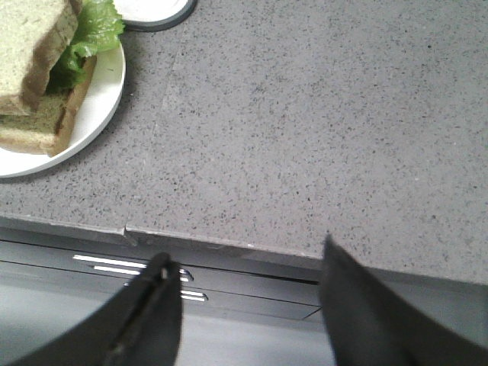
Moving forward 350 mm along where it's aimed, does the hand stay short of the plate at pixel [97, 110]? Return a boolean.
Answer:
False
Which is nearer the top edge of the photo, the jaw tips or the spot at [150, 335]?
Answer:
The jaw tips
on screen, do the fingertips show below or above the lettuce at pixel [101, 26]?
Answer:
Below
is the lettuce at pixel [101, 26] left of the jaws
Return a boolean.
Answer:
True
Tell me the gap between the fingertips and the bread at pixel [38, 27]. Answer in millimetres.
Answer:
263 mm
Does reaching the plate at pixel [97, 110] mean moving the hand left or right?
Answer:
Left
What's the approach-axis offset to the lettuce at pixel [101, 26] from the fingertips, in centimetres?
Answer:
24.2 cm
